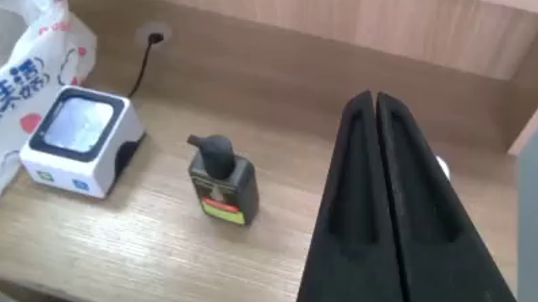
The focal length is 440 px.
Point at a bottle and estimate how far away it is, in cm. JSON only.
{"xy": [221, 169], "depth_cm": 43.3}
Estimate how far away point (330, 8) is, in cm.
63.4
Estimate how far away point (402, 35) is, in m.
0.65
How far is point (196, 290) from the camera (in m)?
0.46
